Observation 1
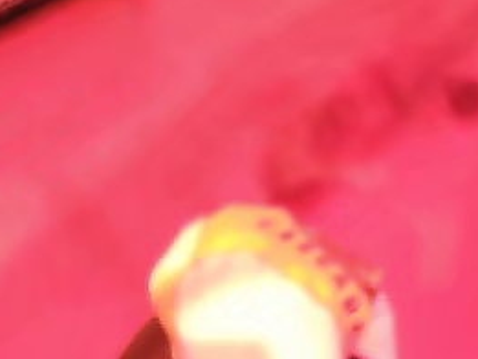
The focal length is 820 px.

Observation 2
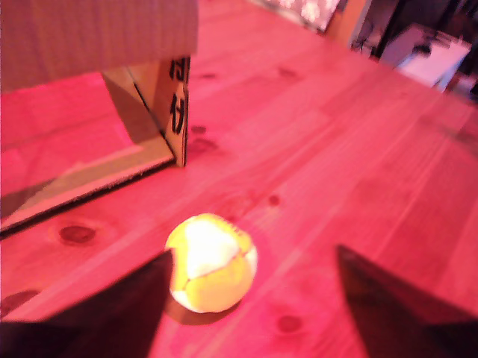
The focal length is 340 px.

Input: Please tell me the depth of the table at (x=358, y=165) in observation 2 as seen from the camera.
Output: 33.0 centimetres
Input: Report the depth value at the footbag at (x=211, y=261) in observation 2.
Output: 18.7 centimetres
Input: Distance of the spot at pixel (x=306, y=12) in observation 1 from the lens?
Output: 20.1 centimetres
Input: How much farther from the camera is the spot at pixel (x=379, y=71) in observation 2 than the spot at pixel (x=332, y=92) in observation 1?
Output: 29.6 centimetres
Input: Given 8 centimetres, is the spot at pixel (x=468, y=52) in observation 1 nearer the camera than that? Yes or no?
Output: No
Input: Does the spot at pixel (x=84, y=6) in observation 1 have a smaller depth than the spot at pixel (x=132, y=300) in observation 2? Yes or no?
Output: No
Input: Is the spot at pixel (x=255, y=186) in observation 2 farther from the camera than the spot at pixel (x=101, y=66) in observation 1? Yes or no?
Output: Yes
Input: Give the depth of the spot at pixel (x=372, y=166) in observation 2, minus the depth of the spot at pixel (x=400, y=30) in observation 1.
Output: 13.1 centimetres
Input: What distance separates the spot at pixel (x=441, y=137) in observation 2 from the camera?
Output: 38.7 centimetres
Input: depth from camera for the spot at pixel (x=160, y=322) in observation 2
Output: 11.3 centimetres
